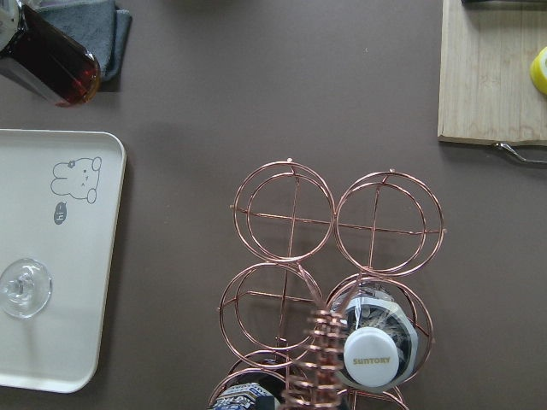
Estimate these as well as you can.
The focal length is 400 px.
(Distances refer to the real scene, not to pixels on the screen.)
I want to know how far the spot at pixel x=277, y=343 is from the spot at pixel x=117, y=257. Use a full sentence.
distance from the spot at pixel x=277, y=343 to the spot at pixel x=117, y=257 is roughly 21.5 cm

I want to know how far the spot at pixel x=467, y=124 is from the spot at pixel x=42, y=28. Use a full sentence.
distance from the spot at pixel x=467, y=124 to the spot at pixel x=42, y=28 is roughly 43.9 cm

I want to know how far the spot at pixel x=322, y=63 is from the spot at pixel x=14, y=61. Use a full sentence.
distance from the spot at pixel x=322, y=63 to the spot at pixel x=14, y=61 is roughly 32.7 cm

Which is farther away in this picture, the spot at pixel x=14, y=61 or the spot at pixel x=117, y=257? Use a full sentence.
Between the spot at pixel x=117, y=257 and the spot at pixel x=14, y=61, the one that lies farther from the camera is the spot at pixel x=117, y=257.

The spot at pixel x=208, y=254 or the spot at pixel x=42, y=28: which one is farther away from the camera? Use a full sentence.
Between the spot at pixel x=208, y=254 and the spot at pixel x=42, y=28, the more distant from the lens is the spot at pixel x=208, y=254.

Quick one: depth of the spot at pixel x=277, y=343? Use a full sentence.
The spot at pixel x=277, y=343 has a depth from the camera of 43.9 cm.

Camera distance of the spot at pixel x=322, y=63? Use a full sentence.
The camera sees the spot at pixel x=322, y=63 at a depth of 49.4 cm.

